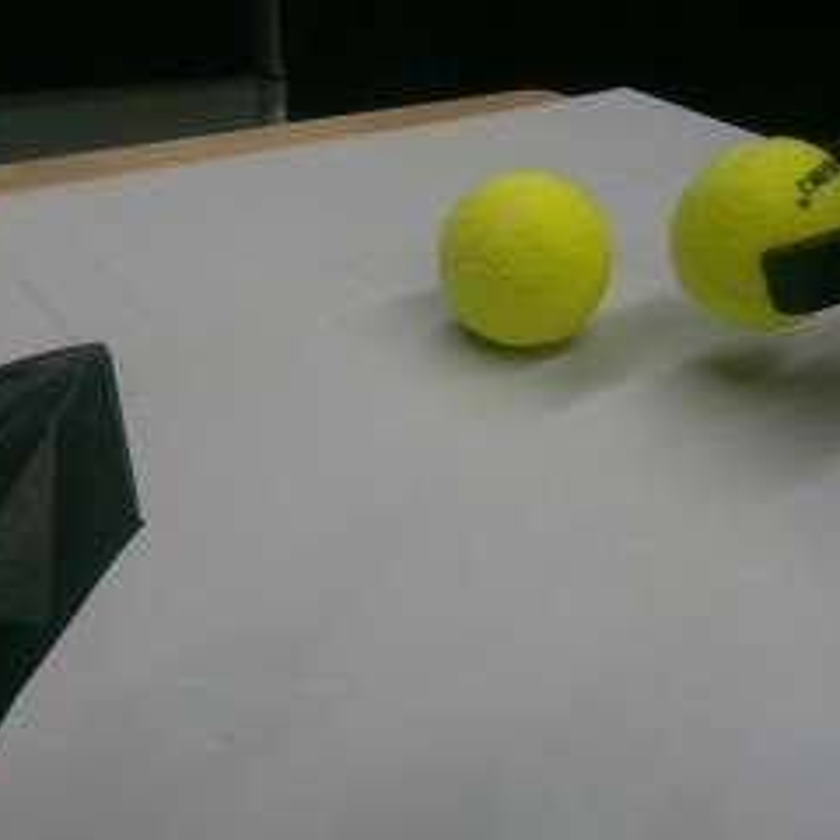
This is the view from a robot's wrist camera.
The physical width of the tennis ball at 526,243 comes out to 2.5 inches.
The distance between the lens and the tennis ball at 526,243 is 10.5 inches.
